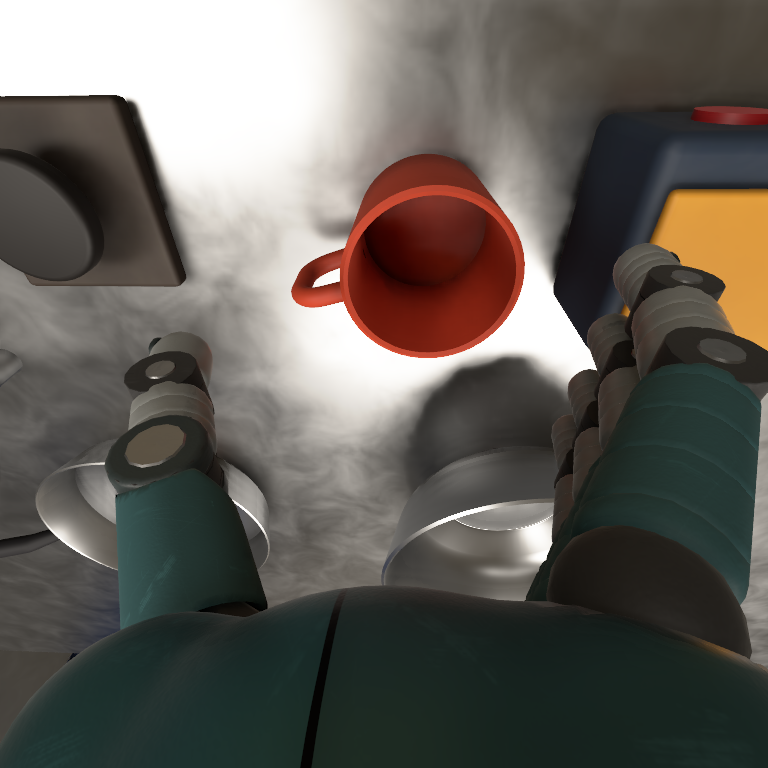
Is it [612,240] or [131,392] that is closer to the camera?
[131,392]

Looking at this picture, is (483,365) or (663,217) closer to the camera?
(663,217)

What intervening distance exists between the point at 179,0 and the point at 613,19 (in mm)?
214

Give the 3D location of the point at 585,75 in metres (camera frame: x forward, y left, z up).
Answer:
(0.212, -0.106, 0.162)

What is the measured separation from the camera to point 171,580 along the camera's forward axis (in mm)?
71

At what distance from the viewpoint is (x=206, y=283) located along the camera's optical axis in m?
0.295

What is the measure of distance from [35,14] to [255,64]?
0.111 meters

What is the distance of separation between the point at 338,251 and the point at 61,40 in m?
0.175

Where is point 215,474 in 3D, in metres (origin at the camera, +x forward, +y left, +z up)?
(0.104, 0.043, -0.023)

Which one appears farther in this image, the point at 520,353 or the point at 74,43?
the point at 520,353

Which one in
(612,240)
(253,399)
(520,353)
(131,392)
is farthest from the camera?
(253,399)

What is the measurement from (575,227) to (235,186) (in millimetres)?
212

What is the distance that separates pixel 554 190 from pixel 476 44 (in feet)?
0.294

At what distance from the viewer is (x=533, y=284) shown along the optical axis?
0.941 feet

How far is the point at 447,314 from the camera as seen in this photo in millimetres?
249

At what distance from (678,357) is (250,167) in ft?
0.834

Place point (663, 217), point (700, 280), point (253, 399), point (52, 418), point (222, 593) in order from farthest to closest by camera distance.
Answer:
1. point (52, 418)
2. point (253, 399)
3. point (663, 217)
4. point (700, 280)
5. point (222, 593)

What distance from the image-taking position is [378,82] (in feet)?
0.711

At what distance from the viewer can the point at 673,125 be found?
0.576 feet

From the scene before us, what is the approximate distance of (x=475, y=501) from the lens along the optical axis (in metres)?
0.298

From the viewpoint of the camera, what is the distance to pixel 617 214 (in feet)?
0.650

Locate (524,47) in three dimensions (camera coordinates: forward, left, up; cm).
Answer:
(20.5, -7.2, 17.2)

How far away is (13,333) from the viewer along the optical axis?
1.083 feet
